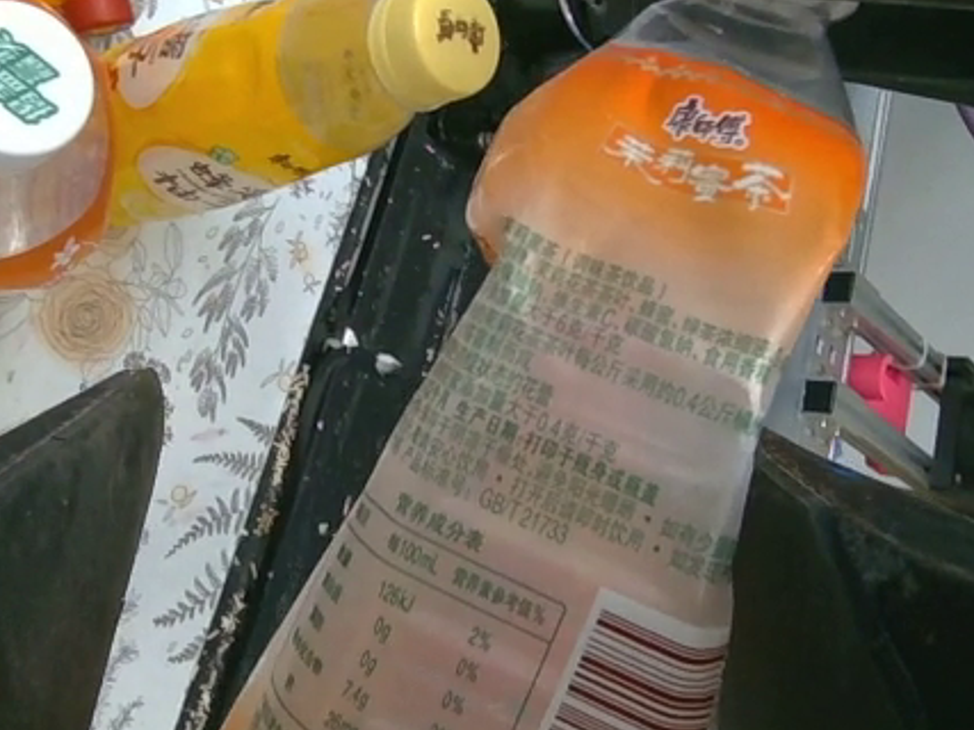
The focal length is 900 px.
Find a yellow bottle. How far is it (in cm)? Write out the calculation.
Pixel: (240, 99)
Endpoints: (271, 1), (318, 170)
Span in the image = sqrt((318 - 271)**2 + (170 - 1)**2) = 175 px
True span ~ 4.8 cm
Depth = focal length * true span / span in the image = 900 * 4.8 / 175 = 24.7 cm
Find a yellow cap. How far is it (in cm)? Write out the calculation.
Pixel: (434, 35)
Endpoints: (372, 64), (494, 18)
Span in the image = sqrt((494 - 372)**2 + (64 - 18)**2) = 130 px
True span ~ 3.3 cm
Depth = focal length * true span / span in the image = 900 * 3.3 / 130 = 22.8 cm
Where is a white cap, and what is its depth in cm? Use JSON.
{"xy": [3, 85], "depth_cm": 16.2}
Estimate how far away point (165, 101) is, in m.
0.268
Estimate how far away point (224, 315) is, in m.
0.418
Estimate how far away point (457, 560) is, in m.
0.102
